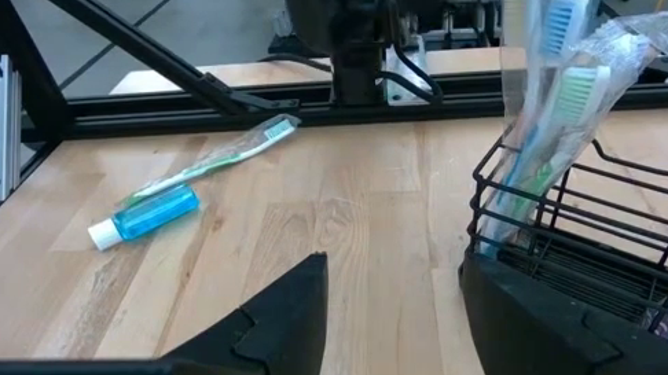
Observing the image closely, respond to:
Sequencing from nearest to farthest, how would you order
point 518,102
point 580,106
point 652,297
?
point 580,106 < point 518,102 < point 652,297

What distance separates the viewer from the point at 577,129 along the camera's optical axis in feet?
0.595

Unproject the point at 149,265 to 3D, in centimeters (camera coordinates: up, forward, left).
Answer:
(-6.4, 36.5, 15.0)

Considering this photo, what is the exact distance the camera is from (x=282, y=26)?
2749mm

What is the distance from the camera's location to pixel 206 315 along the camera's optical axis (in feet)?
1.049

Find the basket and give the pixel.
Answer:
(599, 242)

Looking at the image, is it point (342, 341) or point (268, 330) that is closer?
point (268, 330)

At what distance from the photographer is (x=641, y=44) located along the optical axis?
160 millimetres

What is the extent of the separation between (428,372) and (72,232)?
336 mm

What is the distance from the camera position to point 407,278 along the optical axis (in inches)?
12.74

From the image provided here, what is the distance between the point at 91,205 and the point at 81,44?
11.048 feet

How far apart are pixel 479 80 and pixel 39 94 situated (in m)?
0.495

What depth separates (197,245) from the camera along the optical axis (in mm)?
377

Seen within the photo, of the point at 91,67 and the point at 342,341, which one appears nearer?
the point at 342,341

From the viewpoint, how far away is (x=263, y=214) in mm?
397

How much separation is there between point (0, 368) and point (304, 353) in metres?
0.049

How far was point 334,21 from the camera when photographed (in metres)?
0.172

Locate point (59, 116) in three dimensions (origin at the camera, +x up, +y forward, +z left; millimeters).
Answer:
(83, 526, 319)
